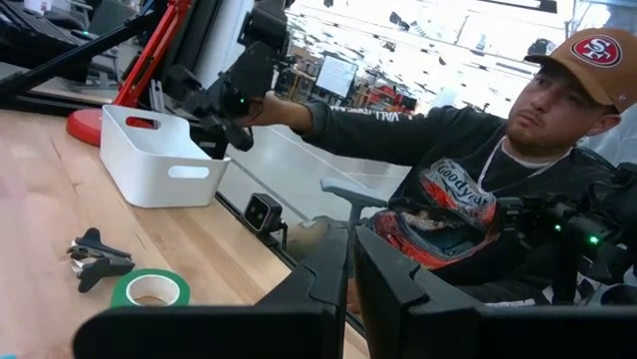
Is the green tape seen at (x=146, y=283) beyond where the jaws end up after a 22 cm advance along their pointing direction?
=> No.
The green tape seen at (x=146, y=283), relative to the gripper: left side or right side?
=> Left.
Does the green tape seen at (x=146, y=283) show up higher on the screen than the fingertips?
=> No.
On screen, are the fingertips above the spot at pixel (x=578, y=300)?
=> Yes.
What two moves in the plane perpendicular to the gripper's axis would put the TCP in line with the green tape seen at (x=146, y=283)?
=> 17.2 cm to the left, 13.2 cm down.
